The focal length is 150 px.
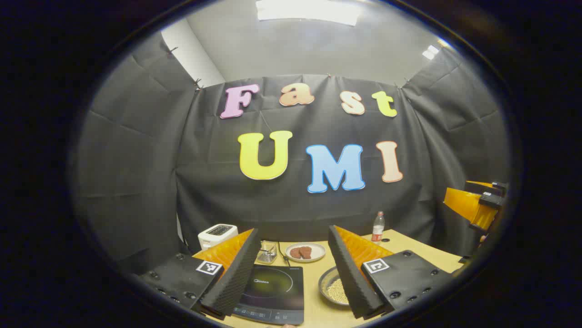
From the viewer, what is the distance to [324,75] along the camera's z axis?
1.101 metres

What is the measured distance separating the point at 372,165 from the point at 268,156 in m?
0.687

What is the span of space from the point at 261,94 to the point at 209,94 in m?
0.559

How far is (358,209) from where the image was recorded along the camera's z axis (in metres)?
0.821

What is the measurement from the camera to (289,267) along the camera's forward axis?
17.39 inches

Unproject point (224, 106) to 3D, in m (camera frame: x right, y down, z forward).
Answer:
(-0.553, -0.557, 1.032)

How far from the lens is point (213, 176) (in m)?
0.865

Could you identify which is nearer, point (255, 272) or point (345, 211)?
point (255, 272)

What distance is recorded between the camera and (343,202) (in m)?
0.836

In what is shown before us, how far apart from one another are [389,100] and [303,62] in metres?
2.261

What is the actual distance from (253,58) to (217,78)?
3.123 feet

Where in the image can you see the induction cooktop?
[273, 292]

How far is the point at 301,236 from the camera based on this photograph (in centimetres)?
81.8

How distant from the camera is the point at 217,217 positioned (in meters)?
0.828

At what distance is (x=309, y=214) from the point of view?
83.5 centimetres

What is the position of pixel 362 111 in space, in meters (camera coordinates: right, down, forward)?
(0.550, -0.475, 0.952)

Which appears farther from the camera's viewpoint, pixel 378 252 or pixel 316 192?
pixel 316 192

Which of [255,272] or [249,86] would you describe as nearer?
[255,272]
